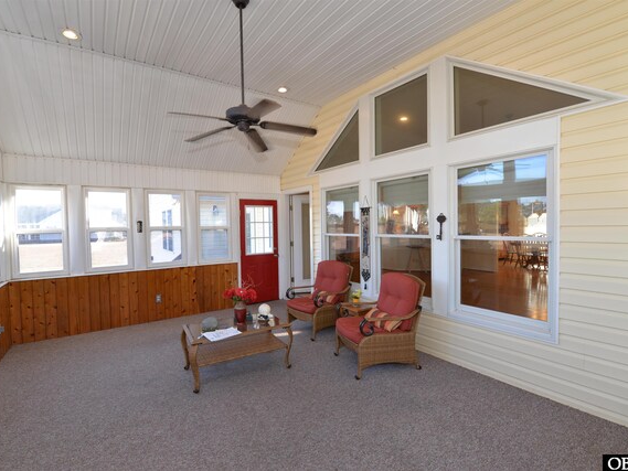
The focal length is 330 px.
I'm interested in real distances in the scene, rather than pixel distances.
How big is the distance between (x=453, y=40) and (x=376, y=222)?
2309mm

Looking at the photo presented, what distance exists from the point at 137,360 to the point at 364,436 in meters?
2.86

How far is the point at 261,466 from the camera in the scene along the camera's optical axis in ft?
7.06

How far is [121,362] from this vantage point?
3793 millimetres

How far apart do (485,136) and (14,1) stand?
450 cm

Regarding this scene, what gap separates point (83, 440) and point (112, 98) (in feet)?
12.8

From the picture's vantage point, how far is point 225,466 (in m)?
2.15

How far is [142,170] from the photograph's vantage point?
17.7ft

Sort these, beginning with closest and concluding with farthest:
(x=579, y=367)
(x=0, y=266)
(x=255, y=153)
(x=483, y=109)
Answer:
(x=579, y=367) → (x=483, y=109) → (x=0, y=266) → (x=255, y=153)

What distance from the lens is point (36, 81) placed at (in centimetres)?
371

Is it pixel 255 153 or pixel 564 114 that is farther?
pixel 255 153

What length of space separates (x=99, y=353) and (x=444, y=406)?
4.03 meters

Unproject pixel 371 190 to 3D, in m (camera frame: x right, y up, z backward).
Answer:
(0.81, 0.64, -4.67)

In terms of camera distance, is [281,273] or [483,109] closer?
[483,109]

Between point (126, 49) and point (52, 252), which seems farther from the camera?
point (52, 252)

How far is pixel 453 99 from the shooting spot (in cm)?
370

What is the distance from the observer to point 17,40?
3273 millimetres

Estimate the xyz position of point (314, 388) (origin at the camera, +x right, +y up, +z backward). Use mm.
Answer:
(-4, -1473, -3140)

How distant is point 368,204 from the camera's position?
4.73m

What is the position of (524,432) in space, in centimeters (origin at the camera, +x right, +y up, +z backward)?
(157, -147, -249)

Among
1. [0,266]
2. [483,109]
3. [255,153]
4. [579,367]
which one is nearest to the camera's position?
[579,367]

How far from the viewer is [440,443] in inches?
93.2

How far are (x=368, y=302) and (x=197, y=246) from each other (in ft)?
11.0
